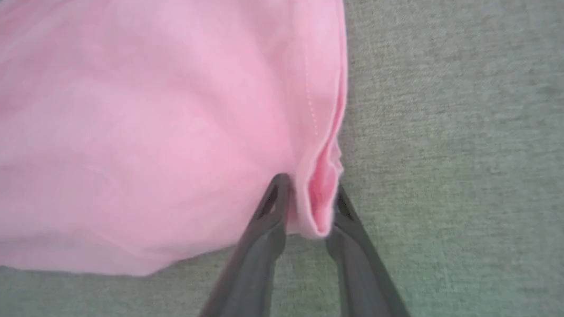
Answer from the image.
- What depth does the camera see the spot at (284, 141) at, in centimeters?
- Approximately 10 cm.
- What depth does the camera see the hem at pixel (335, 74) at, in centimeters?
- Approximately 9 cm.
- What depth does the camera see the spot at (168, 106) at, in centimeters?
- Approximately 12 cm.
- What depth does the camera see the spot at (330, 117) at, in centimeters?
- Approximately 9 cm.
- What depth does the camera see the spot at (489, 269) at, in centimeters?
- Approximately 7 cm.
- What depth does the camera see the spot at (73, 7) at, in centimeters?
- Approximately 14 cm.
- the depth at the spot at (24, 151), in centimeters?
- Approximately 13 cm.
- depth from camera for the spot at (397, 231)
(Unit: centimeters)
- Approximately 8 cm.
